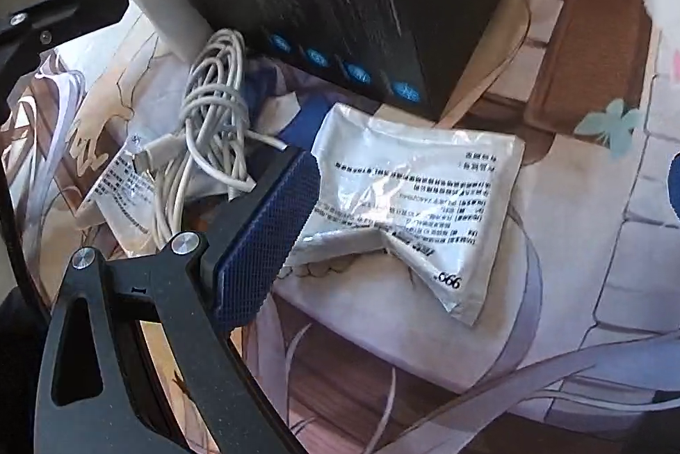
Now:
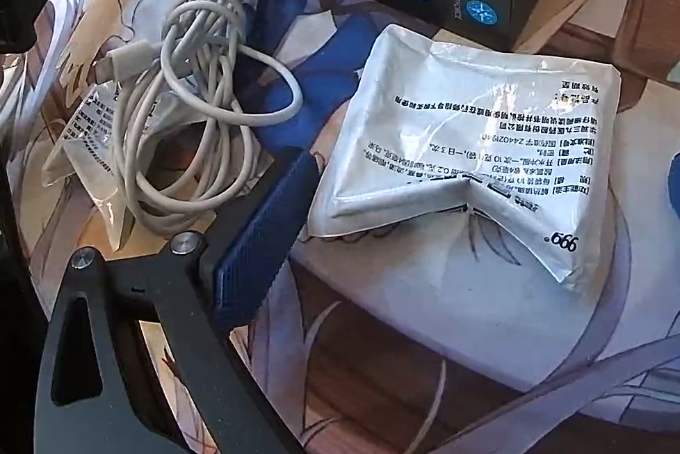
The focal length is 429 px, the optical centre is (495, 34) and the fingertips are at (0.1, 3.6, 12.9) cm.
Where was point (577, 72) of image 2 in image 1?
[482, 144]
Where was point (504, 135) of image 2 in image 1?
[417, 195]
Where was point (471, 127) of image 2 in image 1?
[392, 188]
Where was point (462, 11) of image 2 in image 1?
[393, 91]
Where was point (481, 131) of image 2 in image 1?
[399, 192]
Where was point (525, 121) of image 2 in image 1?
[434, 184]
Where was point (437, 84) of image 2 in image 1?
[369, 153]
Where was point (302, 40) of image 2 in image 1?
[274, 117]
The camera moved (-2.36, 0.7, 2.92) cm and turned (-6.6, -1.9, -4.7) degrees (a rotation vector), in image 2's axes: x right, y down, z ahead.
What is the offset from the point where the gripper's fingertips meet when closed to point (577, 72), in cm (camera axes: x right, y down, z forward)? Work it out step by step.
Same point in image 1: (482, 144)
Lens distortion: small
Corrected for the turn = (482, 144) rotated by (6.6, 1.9, 4.7) degrees = (490, 92)
Parallax in x = 490 - 577 = -87 px
Pixels from centre = 490 - 495 = -5 px
Depth = (focal length * move right - pixels from centre * move ahead) / parallax = (429 * (-2.36) - (-5) * 2.92) / (-87) = (-1012.44 - (-14.6)) / (-87) = -997.84 / (-87) = 11.5 cm
Right of the camera = (x - centre x) * depth / focal length = (577 - 495) * 11.5 / 429 = 2.2 cm
Down from the camera = (y - centre y) * depth / focal length = (72 - 34) * 11.5 / 429 = 1.0 cm
Offset = (right, down, depth) - fingertips = (2.2, 1.0, 11.5) - (0.1, 3.6, 12.9) = (2.1, -2.6, -1.4) cm
Between the fingers? no
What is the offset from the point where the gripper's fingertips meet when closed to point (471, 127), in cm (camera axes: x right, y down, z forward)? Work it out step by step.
Same point in image 1: (392, 188)
Lens distortion: too large to triangulate
Depth ≈ 11.4 cm
Right of the camera = (x - centre x) * depth / focal length = (471 - 495) * 11.4 / 429 = -0.6 cm
Down from the camera = (y - centre y) * depth / focal length = (127 - 34) * 11.4 / 429 = 2.5 cm
Offset = (right, down, depth) - fingertips = (-0.6, 2.5, 11.4) - (0.1, 3.6, 12.9) = (-0.7, -1.1, -1.5) cm
Between the fingers? maybe
